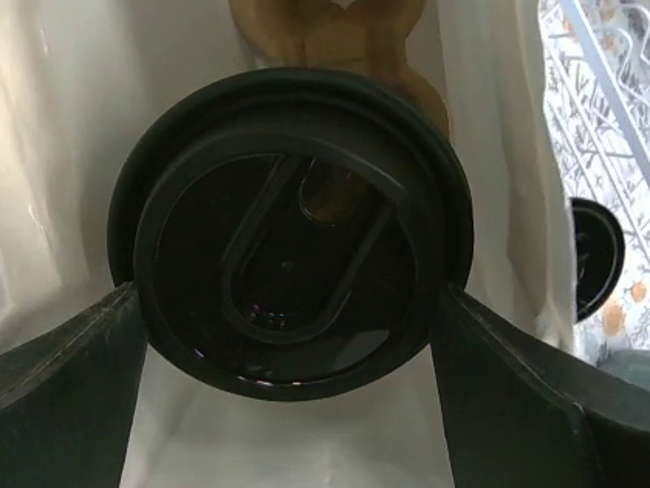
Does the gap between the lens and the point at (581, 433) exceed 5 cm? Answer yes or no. yes
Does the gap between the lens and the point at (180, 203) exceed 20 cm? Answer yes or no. no
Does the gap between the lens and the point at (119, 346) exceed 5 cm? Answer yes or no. yes
